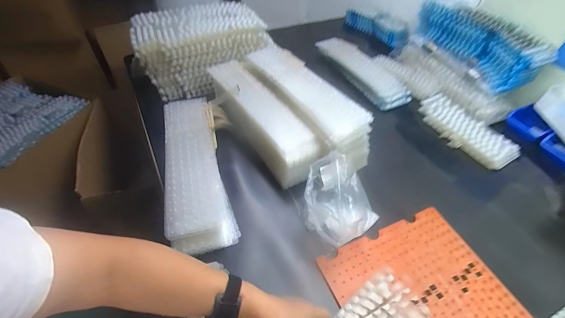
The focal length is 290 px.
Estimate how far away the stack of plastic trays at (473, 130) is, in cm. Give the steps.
Edges: (420, 102), (510, 162)
Actual size ≈ 36.3 cm
Size in pixels = √((510 - 420)² + (162 - 102)²) = 108 px
Distance = focal length × actual size / size in pixels = 290 × 36.3 / 108 = 97.5 cm
